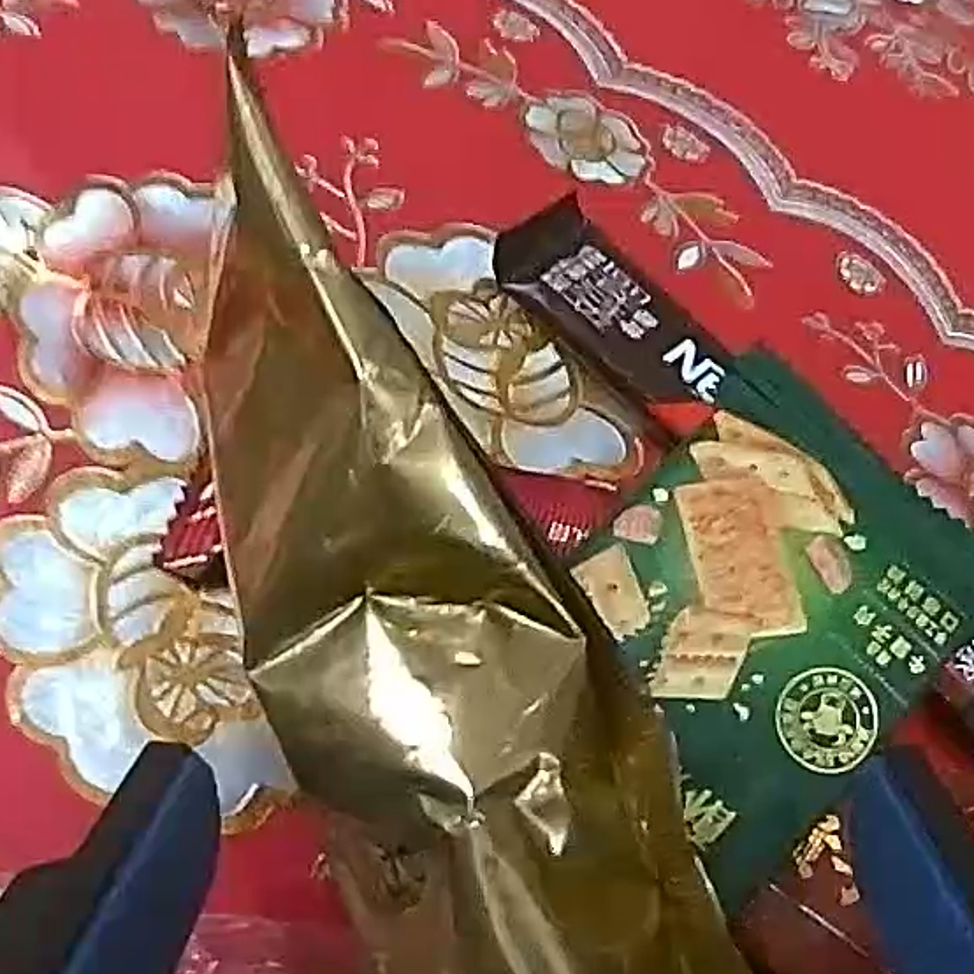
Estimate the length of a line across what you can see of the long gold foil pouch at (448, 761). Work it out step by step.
True size ≈ 3.6 cm
Edges: (334, 813), (640, 677)
Size in pixels = √((640 − 334)² + (813 − 677)²) = 335 px
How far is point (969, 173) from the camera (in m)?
0.272
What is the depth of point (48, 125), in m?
0.187
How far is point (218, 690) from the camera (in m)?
0.147
